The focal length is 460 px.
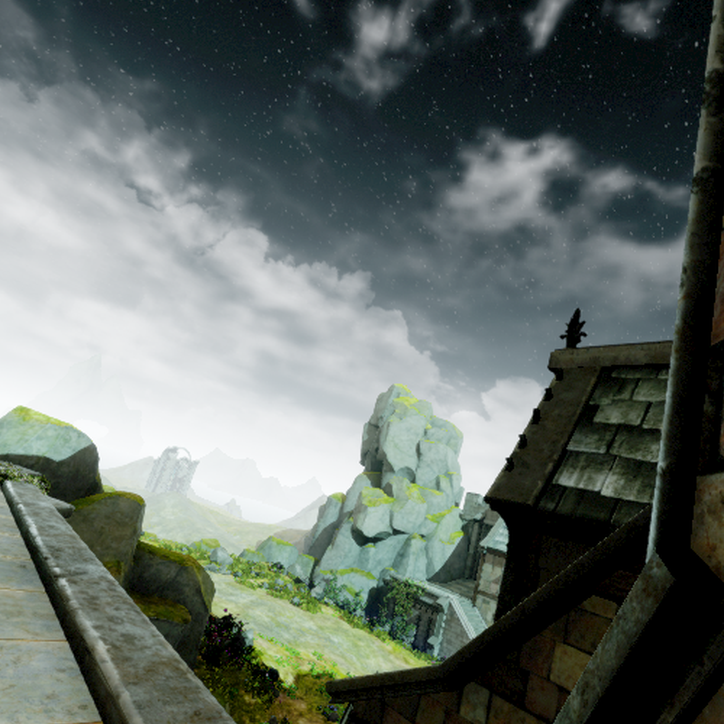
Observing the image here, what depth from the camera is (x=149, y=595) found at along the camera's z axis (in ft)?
46.6

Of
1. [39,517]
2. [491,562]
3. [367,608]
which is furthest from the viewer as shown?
[367,608]

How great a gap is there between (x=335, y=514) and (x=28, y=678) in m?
42.3

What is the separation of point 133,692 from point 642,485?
5.93 m

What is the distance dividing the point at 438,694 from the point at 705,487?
5.92 metres

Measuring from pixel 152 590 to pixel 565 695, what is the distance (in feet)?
44.4

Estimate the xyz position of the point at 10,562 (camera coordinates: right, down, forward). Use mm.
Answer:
(-4258, 2452, 5437)

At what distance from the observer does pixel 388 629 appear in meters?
30.0

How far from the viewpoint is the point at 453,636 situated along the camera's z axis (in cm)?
2823

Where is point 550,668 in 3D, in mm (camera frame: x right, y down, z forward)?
(2139, 3481, 5024)

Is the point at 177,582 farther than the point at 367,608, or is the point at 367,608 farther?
the point at 367,608

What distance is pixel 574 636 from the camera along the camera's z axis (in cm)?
501

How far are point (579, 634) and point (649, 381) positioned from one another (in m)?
4.15

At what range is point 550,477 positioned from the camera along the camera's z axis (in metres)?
6.67

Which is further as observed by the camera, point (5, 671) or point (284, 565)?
point (284, 565)

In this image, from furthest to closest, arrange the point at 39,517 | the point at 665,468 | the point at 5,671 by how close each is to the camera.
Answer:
the point at 39,517, the point at 5,671, the point at 665,468

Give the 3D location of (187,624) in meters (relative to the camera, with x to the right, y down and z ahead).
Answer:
(-5.42, 8.21, 13.82)

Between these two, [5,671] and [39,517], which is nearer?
[5,671]

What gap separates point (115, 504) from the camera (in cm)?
1408

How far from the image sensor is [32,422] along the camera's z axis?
47.2 feet

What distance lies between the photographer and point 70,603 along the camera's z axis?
408cm

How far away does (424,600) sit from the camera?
30.7m

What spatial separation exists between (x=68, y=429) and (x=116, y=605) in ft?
41.2
